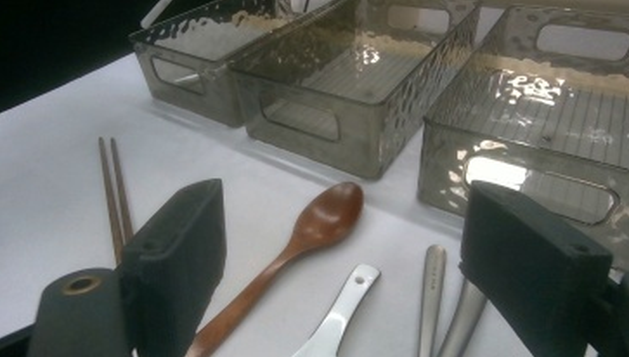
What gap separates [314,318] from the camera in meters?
0.236

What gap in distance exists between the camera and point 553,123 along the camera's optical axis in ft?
1.199

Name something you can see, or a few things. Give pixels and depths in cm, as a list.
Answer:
- brown wooden spoon (290, 255): 25.9 cm
- white ceramic spoon (324, 350): 20.8 cm

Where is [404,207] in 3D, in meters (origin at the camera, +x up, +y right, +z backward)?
(-0.023, 0.071, -0.301)

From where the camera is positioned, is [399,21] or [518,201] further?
[399,21]

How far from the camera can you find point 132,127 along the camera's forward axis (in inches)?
16.62

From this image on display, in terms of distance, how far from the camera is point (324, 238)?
0.877 feet

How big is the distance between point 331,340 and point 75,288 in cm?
17.2

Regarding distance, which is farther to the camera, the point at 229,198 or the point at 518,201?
the point at 229,198

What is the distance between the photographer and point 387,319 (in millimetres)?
232

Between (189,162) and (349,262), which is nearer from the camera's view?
(349,262)

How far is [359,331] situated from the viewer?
0.746 ft

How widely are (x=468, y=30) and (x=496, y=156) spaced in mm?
228

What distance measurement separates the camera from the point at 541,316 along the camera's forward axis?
72 millimetres

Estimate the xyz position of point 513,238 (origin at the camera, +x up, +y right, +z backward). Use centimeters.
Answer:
(-1.3, 4.2, -7.9)

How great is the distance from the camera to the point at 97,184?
0.352 meters

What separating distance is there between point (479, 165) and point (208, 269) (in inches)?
8.46
